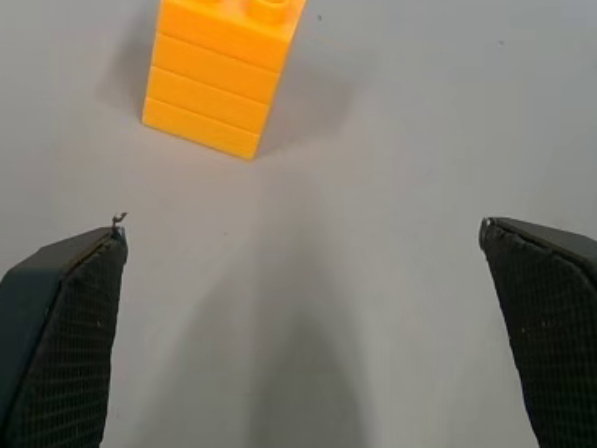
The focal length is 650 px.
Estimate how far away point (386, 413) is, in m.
0.130
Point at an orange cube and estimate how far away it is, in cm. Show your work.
Position in the image: (229, 46)
Endpoints: (157, 24), (285, 66)
Size in pixels = sqrt((285 - 157)^2 + (66 - 24)^2) = 135 px
True size: about 3.3 cm
Distance from the camera = focal length * true size / size in pixels = 650 * 3.3 / 135 = 15.9 cm
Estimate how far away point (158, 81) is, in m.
0.165
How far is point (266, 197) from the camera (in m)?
0.170
